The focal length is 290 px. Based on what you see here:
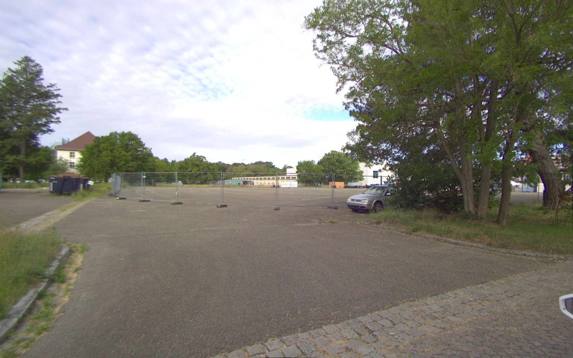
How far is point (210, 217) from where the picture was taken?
11858mm

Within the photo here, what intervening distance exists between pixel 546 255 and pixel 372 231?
4.17 metres

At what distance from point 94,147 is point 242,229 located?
7192cm

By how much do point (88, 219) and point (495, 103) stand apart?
514 inches

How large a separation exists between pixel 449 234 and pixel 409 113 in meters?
4.59

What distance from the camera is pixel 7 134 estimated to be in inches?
2748

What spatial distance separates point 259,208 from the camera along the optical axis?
1551cm

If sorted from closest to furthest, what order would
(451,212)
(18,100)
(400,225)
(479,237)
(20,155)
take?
(479,237) → (400,225) → (451,212) → (20,155) → (18,100)

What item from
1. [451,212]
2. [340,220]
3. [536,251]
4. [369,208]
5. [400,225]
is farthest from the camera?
[369,208]

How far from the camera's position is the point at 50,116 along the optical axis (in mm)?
71817

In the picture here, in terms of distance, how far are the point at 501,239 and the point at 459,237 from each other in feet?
3.06

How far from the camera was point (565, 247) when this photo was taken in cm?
696

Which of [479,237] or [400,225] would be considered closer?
[479,237]

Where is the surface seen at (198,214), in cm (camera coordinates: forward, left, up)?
(1282, 395, -138)

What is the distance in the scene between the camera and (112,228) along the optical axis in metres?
8.93

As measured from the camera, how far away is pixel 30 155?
6996 cm

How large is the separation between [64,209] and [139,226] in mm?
8198

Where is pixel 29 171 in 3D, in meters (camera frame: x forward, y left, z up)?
(71.05, 62.60, 2.30)

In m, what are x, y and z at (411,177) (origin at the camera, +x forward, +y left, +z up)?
(11.61, -4.88, 0.13)

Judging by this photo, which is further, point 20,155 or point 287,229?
point 20,155

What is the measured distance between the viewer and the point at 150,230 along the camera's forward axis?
8.62m

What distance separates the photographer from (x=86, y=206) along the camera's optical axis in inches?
606

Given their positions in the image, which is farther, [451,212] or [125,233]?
[451,212]
